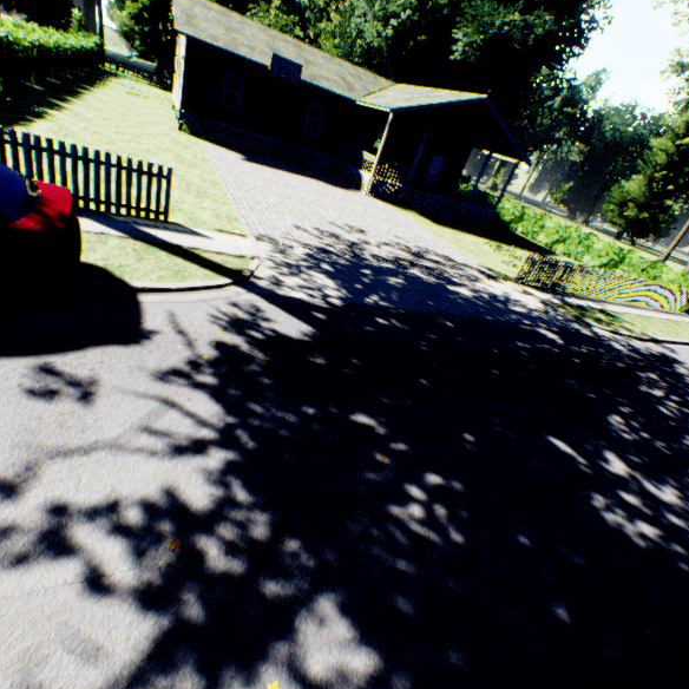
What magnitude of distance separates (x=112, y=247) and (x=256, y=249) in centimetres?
309

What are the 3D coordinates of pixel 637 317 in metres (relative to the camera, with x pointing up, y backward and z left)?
(1.13, -16.09, -12.32)

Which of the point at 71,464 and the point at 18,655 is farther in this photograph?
the point at 71,464

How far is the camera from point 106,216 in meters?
7.92

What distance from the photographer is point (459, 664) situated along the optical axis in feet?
9.89

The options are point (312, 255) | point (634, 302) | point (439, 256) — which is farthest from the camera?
point (634, 302)

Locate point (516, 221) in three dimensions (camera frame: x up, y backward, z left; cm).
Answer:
(984, -3021, -1364)

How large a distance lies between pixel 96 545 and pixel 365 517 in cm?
234

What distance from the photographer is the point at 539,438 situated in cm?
611

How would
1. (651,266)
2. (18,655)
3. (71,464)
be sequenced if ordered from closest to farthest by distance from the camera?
1. (18,655)
2. (71,464)
3. (651,266)

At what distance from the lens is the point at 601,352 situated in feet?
35.6

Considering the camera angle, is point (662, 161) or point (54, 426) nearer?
point (54, 426)

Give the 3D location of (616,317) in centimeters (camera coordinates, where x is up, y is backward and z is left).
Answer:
(104, -1483, -1054)

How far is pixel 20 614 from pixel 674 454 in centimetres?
940

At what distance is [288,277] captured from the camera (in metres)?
8.31

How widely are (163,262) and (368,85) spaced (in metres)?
25.1

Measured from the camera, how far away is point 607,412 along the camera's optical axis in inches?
303

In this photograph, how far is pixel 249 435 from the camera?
4263 millimetres

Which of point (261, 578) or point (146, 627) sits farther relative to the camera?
point (261, 578)

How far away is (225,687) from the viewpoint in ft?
8.08

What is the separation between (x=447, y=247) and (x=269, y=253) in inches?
404

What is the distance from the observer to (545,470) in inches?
215

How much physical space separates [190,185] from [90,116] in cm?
961
